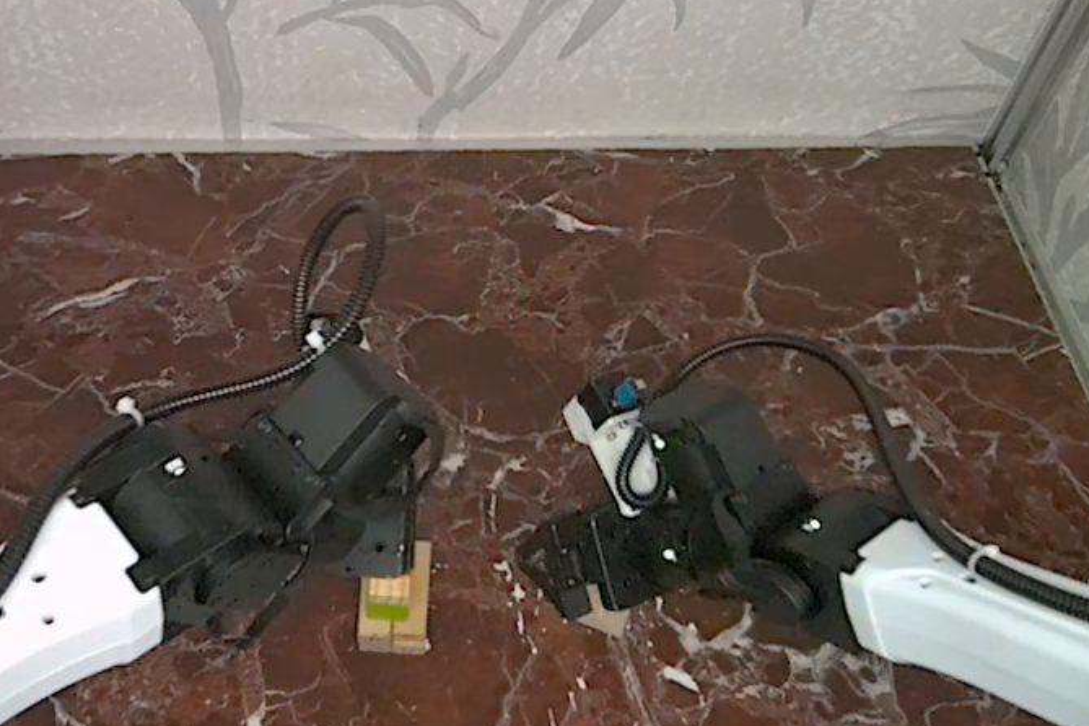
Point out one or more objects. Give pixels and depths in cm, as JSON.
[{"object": "plain wooden block", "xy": [376, 635], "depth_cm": 88.4}]
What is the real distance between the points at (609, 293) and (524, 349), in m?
0.106
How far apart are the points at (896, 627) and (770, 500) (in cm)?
10.6
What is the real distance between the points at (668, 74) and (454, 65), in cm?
21.9
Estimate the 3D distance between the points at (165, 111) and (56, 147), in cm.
12.7
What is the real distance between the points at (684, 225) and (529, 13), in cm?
25.8
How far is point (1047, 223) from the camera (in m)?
1.221
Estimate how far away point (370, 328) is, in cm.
109.5
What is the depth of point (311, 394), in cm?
56.9
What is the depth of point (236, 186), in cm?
122.2
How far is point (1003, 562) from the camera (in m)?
0.570
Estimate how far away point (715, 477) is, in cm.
69.7
